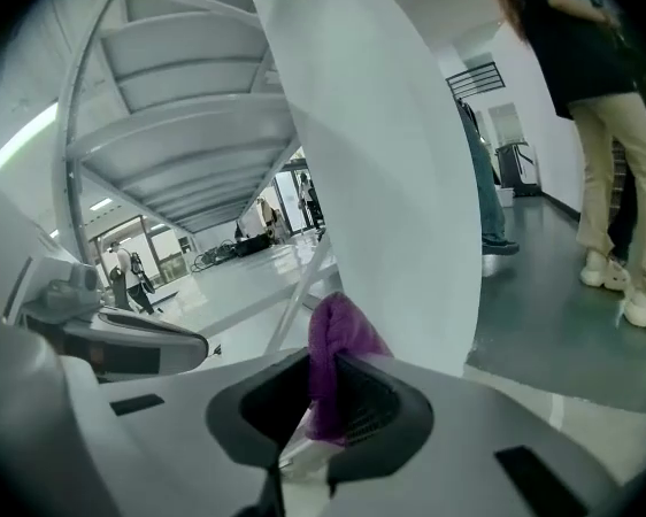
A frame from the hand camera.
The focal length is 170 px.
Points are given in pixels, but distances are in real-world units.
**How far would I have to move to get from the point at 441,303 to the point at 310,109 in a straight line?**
I get 0.335m.

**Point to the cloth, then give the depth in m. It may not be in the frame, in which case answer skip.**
325,361, 0.092m

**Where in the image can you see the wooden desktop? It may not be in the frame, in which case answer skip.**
skip

